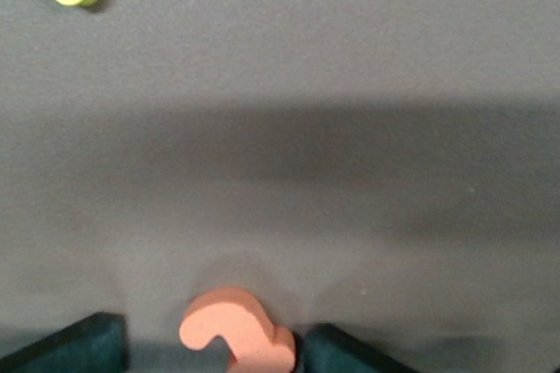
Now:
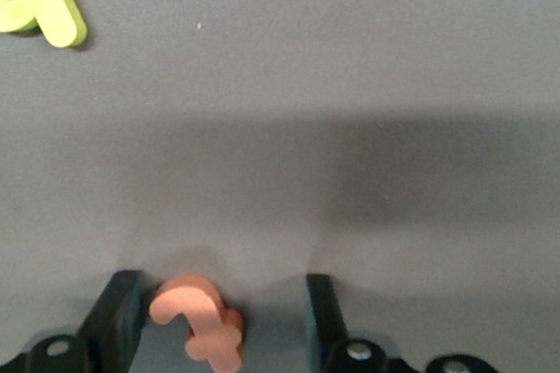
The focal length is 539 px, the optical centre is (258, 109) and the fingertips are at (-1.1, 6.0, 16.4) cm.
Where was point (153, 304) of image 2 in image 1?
[184, 324]
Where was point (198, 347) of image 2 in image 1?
out of view
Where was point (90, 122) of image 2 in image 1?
[107, 100]
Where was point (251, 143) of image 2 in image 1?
[304, 124]
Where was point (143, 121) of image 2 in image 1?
[171, 98]
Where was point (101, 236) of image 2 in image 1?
[121, 239]
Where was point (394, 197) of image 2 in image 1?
[480, 191]
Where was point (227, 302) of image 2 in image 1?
[274, 319]
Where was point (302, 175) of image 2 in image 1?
[365, 163]
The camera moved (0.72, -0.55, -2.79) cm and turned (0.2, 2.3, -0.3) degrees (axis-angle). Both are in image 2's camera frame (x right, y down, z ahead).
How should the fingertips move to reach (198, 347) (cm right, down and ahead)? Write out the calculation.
Match in image 1: out of view, so can't triangulate
Depth by eye ≈ 14.8 cm
Right of the camera = (x − centre x) × depth / focal length = (198 − 258) × 14.8 / 539 = -1.6 cm
Down from the camera = (y − centre y) × depth / focal length = (347 − 109) × 14.8 / 539 = 6.5 cm
Offset = (right, down, depth) − fingertips = (-1.6, 6.5, 14.8) − (-1.1, 6.0, 16.4) = (-0.5, 0.5, -1.6) cm
Is that point where the fingertips would close? yes
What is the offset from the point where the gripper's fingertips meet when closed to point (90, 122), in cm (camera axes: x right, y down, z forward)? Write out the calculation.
Match in image 1: (107, 100)
Lens distortion: small
Corrected for the turn = (107, 100) rotated by (-0.2, -2.3, 0.3) degrees = (83, 101)
Shift in y = 101 − 122 = -21 px
Pixels from centre = 101 − 109 = -8 px
Depth = (focal length × move down − pixels from centre × move ahead) / shift = (539 × (-0.55) − (-8) × (-2.79)) / (-21) = (-296.45 − 22.32) / (-21) = -318.77 / (-21) = 15.2 cm
Right of the camera = (x − centre x) × depth / focal length = (90 − 258) × 15.2 / 539 = -4.7 cm
Down from the camera = (y − centre y) × depth / focal length = (122 − 109) × 15.2 / 539 = 0.4 cm
Offset = (right, down, depth) − fingertips = (-4.7, 0.4, 15.2) − (-1.1, 6.0, 16.4) = (-3.6, -5.6, -1.2) cm
Is that point where the fingertips would close? no
